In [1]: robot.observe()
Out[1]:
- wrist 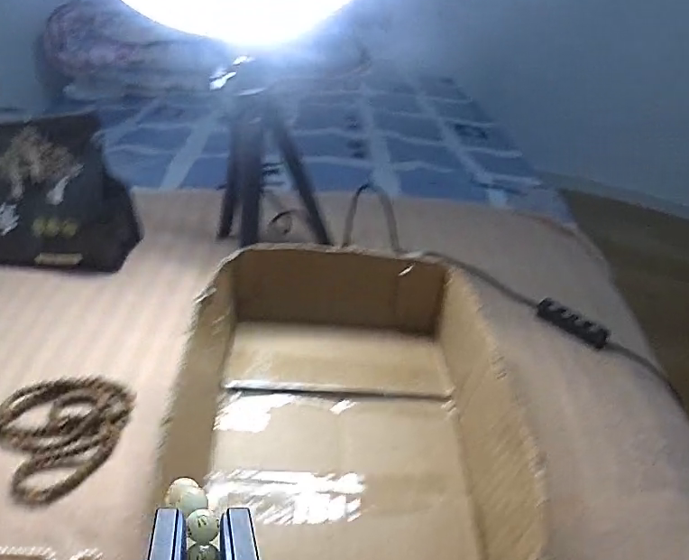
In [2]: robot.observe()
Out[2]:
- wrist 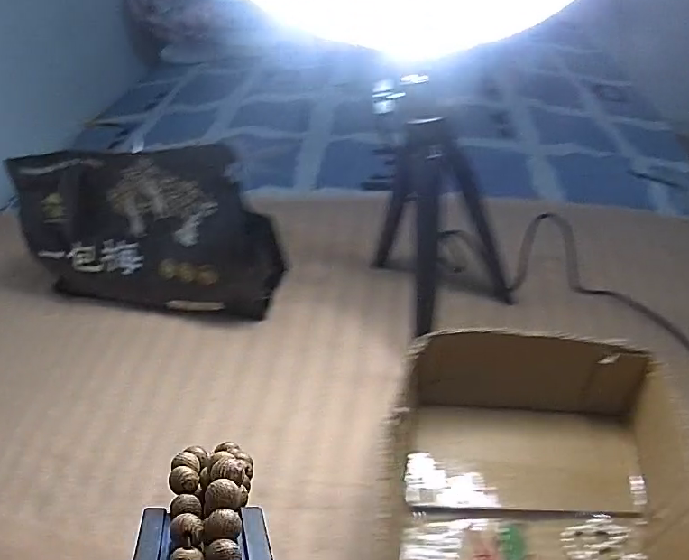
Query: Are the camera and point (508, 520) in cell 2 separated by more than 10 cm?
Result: Yes.
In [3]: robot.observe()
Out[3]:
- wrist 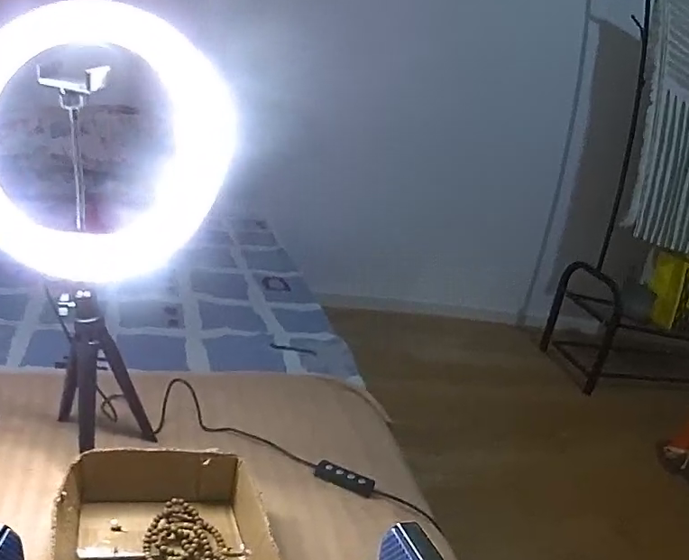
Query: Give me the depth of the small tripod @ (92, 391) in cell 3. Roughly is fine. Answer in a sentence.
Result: The camera sees the small tripod @ (92, 391) in cell 3 at a depth of 51 cm.
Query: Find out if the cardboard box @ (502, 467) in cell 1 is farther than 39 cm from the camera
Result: No.
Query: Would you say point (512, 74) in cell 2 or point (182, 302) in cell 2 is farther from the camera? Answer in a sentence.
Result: Of point (512, 74) in cell 2 and point (182, 302) in cell 2, the one sitting further away is point (512, 74) in cell 2.
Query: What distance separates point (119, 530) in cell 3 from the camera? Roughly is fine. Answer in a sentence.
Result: Seen from the camera, point (119, 530) in cell 3 lies at a depth of 44 cm.
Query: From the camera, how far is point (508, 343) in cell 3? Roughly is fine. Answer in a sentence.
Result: From where the picture was taken, point (508, 343) in cell 3 is about 205 cm away.
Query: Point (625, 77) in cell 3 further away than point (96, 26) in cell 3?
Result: Yes.
